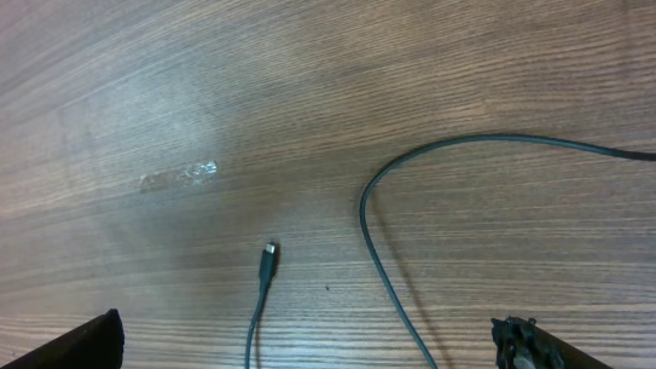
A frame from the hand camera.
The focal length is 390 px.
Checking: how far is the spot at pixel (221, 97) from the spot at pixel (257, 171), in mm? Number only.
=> 70
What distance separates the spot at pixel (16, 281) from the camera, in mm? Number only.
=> 443
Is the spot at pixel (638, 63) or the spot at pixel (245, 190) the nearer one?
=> spot at pixel (638, 63)
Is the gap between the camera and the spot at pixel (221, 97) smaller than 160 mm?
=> no
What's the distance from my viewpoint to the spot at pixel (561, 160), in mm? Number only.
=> 240
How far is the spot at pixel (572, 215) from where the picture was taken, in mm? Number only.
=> 239
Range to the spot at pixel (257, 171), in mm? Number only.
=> 316
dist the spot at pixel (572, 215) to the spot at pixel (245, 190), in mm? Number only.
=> 229
